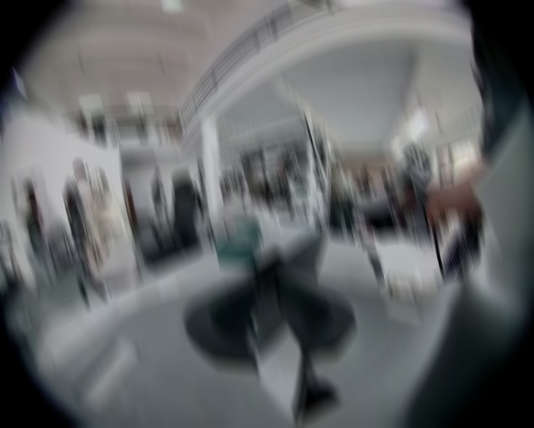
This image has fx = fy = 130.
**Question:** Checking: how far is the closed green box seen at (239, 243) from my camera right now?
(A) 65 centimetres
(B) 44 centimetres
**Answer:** (B)

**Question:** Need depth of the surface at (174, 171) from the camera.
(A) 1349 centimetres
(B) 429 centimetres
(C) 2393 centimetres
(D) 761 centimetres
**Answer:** (B)

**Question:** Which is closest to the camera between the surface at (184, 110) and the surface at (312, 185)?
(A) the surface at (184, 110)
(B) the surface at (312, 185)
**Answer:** (B)

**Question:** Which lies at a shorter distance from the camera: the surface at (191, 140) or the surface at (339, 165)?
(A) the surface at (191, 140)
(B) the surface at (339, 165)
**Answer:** (A)

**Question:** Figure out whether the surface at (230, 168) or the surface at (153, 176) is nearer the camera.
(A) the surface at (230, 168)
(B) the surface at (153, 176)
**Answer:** (B)

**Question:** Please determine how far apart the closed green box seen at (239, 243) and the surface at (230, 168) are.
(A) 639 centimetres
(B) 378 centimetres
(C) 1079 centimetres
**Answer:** (A)

